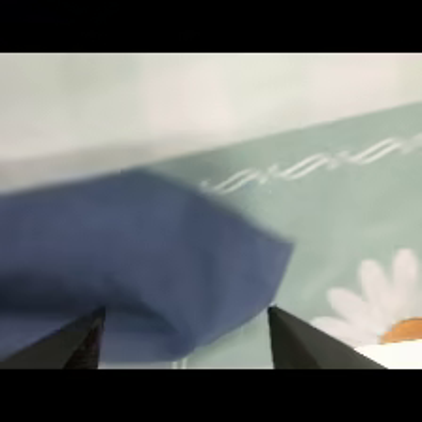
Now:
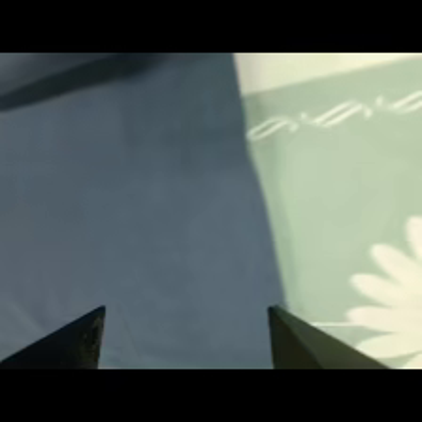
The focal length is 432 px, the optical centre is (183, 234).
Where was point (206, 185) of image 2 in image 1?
[173, 242]
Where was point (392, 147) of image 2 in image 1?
[354, 195]
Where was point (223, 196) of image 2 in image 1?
[191, 252]
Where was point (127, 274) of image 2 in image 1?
hidden
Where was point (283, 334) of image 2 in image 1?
on the gripper
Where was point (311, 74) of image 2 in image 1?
[278, 129]
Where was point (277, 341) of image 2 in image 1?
on the gripper
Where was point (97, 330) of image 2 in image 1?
on the gripper
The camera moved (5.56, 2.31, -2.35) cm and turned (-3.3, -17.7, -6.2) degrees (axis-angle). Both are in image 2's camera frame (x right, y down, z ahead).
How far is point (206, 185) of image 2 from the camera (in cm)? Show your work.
Match in image 1: (173, 242)
Lens distortion: small
With the camera's turn undone = (173, 242) rotated by (3.3, 17.7, 6.2) degrees = (310, 223)
Shift in x = 310 − 206 = 104 px
Pixels from centre = 310 − 183 = 127 px
Depth = (focal length × move right − pixels from centre × move ahead) ÷ shift = (432 × 5.56 − 127 × (-2.35)) ÷ 104 = (2401.92 − (-298.45)) ÷ 104 = 2700.37 ÷ 104 = 26.0 cm
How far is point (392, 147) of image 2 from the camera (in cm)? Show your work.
Match in image 1: (354, 195)
Lens distortion: small
With the camera's turn undone = (354, 195) rotated by (3.3, 17.7, 6.2) degrees = (544, 190)
Shift in x = 544 − 392 = 152 px
Pixels from centre = 544 − 183 = 361 px
Depth = (focal length × move right − pixels from centre × move ahead) ÷ shift = (432 × 5.56 − 361 × (-2.35)) ÷ 152 = (2401.92 − (-848.35)) ÷ 152 = 3250.27 ÷ 152 = 21.4 cm
